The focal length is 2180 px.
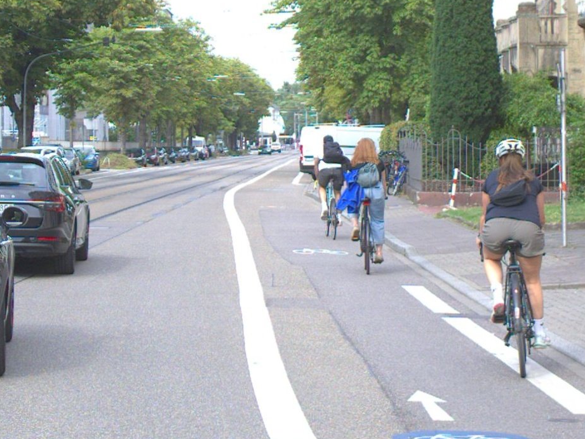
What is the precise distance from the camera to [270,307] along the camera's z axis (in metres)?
21.0

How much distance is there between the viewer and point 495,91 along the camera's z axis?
161ft

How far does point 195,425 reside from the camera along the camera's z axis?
40.5 ft

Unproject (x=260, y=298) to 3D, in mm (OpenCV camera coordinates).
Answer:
(-326, 811, 22427)

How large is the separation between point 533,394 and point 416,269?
14125 millimetres

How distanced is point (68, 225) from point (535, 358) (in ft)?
32.3

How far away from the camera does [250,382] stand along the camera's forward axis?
14.4 meters

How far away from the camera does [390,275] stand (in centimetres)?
2687

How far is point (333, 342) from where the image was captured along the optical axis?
17.6 metres

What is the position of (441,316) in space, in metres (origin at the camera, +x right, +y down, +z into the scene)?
(1.42, 0.92, 20.96)

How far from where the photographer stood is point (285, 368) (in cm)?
1542

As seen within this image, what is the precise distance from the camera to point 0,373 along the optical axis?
1384 cm

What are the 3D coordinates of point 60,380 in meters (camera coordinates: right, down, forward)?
(-1.54, 1.06, 14.43)

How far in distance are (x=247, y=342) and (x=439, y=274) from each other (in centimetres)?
1046

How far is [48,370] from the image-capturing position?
1481cm
